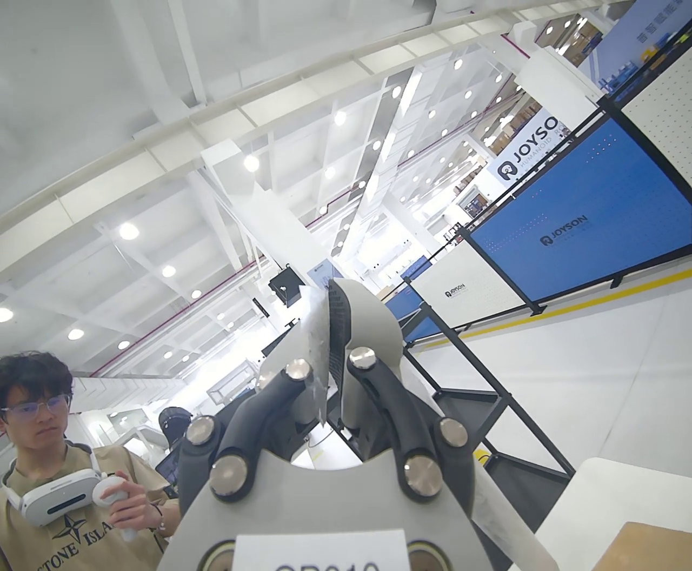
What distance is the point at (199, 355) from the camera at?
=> Its depth is about 523.0 centimeters.
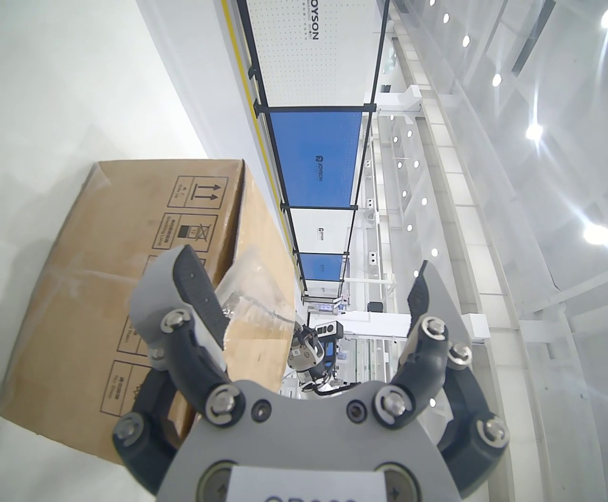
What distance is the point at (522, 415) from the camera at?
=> Its depth is about 358.6 centimeters.
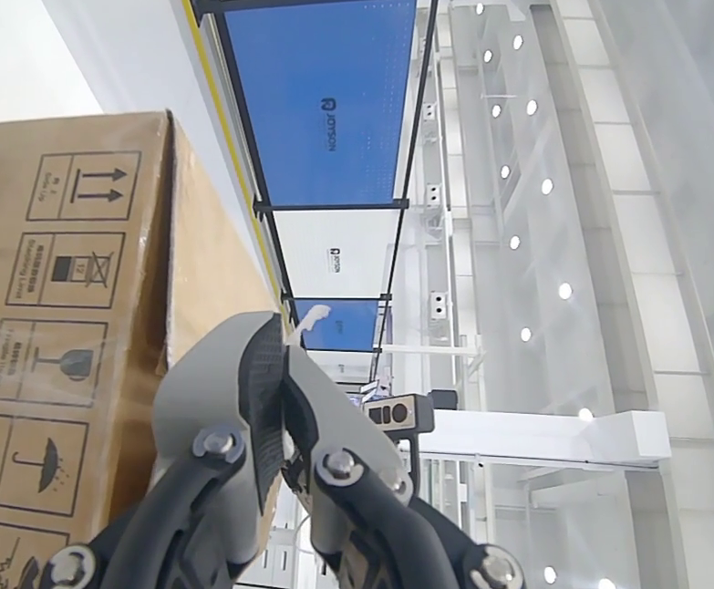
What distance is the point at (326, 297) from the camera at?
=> Its depth is about 447.9 centimeters.
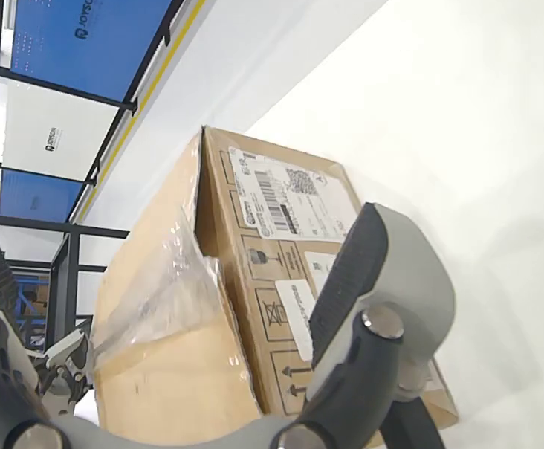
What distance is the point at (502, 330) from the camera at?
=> Its depth is about 27.4 centimeters.
